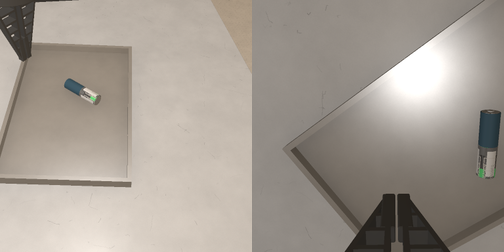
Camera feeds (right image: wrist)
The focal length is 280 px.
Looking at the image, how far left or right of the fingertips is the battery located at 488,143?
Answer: 0.086 m right
